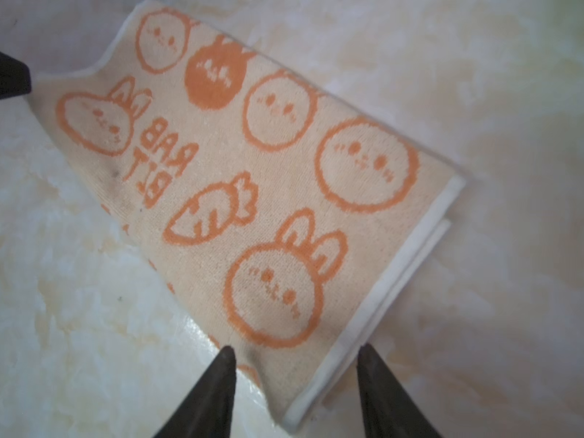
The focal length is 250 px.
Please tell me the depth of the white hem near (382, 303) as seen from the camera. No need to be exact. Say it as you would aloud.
eleven centimetres
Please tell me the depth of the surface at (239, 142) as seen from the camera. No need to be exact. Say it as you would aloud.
fifteen centimetres
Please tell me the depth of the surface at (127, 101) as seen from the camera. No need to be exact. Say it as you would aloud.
eighteen centimetres
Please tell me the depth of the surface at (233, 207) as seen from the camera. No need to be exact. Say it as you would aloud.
fourteen centimetres
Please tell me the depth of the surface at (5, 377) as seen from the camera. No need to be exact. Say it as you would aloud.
eighteen centimetres
